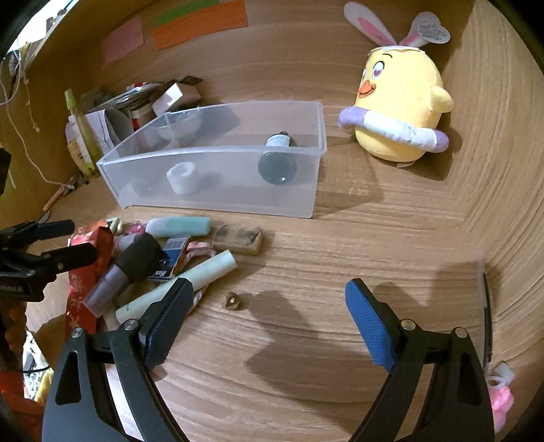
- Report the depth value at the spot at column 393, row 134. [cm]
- 18.0cm
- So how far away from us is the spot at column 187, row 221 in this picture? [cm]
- 19.3cm
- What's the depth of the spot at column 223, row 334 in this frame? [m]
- 0.129m
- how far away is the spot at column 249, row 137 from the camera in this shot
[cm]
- 30.8cm
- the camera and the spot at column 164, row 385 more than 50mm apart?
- Yes
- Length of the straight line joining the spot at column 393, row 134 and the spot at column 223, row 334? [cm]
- 24.4cm
